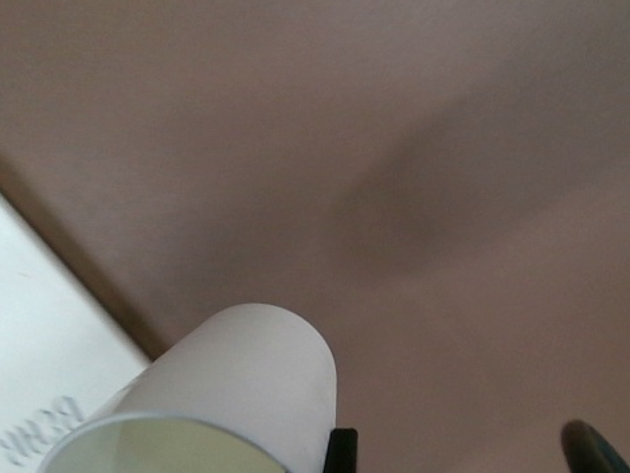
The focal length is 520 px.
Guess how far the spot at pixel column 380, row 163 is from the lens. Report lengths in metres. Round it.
about 0.26 metres
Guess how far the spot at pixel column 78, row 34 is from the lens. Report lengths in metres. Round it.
about 0.25 metres
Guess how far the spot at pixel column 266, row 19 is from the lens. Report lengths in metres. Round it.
about 0.24 metres
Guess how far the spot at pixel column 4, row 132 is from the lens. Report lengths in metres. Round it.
about 0.27 metres
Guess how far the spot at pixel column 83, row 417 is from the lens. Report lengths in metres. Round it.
about 0.32 metres
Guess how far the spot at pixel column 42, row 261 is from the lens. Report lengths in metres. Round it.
about 0.29 metres
